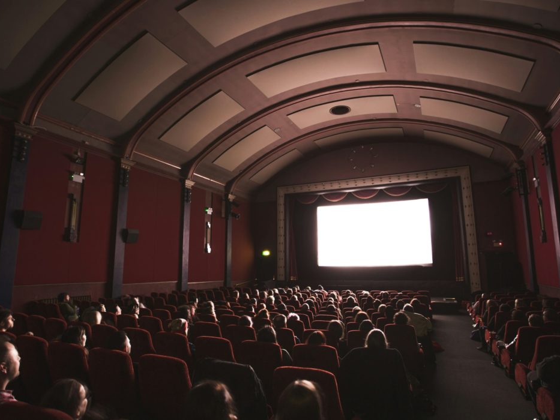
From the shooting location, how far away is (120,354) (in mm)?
2630

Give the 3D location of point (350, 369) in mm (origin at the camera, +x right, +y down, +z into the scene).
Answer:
(592, 1348, 2957)

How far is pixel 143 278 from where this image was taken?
10.9 m

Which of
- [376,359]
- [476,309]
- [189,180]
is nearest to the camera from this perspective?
[376,359]

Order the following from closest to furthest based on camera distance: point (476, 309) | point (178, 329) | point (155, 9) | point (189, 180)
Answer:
point (178, 329)
point (155, 9)
point (476, 309)
point (189, 180)

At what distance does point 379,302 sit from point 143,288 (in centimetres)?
697

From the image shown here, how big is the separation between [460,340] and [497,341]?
236cm

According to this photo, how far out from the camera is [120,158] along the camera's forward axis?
34.1 feet

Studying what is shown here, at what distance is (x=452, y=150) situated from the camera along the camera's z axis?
47.4ft

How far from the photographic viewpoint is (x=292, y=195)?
1726 centimetres

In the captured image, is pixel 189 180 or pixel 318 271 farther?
pixel 318 271

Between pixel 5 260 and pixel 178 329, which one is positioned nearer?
pixel 178 329

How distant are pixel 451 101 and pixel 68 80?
33.8 ft

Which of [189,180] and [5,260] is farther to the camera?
[189,180]

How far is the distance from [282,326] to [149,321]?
1858 mm

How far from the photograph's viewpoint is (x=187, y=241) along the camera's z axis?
41.8ft

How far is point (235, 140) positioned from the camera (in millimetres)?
13110

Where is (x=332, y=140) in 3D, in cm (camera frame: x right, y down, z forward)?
(236, -309, 1568)

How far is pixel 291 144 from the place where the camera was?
1472 cm

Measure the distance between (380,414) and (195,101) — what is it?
9.51 metres

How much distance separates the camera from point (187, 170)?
42.1ft

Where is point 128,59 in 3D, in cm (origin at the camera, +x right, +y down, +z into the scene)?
(-345, -345, 806)

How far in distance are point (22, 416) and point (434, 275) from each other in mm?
15467
